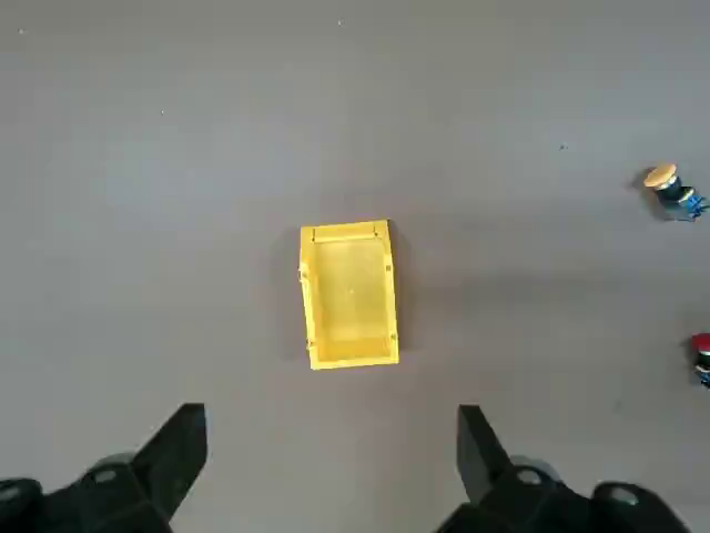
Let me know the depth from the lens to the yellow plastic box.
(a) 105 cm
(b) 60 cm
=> (b) 60 cm
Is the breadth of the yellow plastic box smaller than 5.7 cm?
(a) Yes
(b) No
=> (b) No
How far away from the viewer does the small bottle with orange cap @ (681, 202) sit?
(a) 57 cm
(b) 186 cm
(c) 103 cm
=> (a) 57 cm
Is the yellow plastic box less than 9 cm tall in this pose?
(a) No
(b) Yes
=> (b) Yes
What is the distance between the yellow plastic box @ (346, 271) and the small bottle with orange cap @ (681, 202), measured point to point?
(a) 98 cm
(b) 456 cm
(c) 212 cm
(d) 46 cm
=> (d) 46 cm
